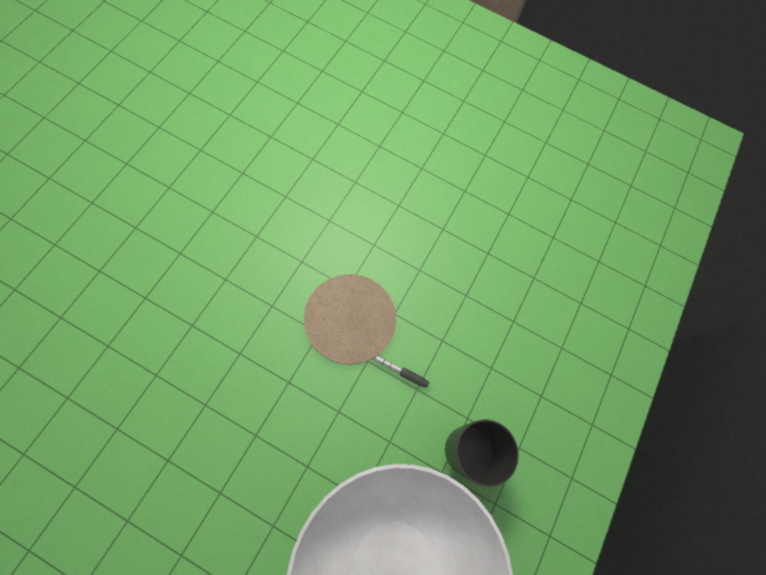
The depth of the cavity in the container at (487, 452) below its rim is 61 millimeters.
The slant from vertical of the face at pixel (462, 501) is 22 deg.
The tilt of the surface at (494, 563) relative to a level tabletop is 68 deg.
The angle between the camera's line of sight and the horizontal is 71 deg.
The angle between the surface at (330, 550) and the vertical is 47 deg.
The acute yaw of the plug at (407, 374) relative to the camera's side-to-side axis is 27 deg.
